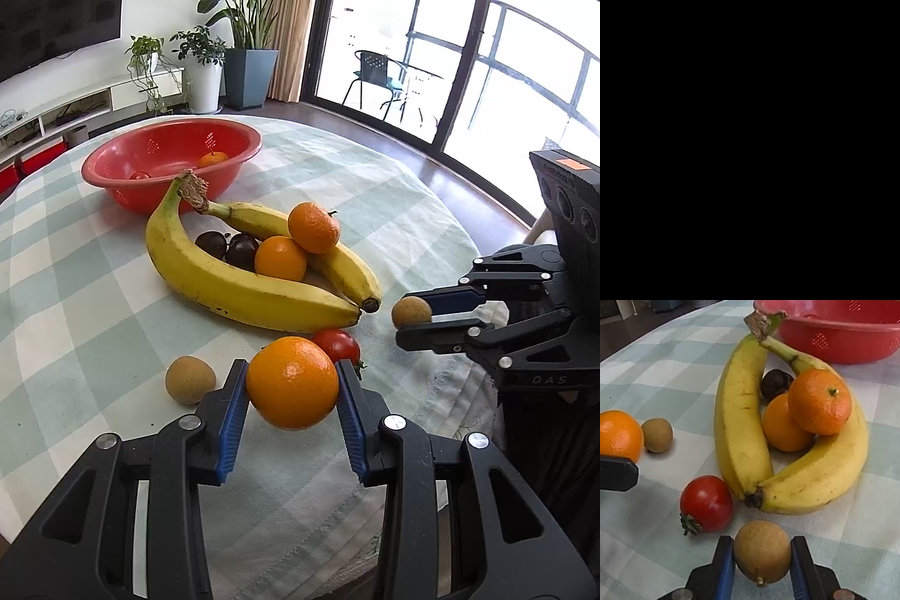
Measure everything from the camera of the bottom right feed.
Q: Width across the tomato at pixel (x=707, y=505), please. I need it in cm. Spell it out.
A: three centimetres
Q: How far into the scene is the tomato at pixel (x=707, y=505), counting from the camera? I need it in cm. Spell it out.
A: fourteen centimetres
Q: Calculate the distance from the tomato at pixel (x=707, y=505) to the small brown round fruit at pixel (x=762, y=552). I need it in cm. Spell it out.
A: five centimetres
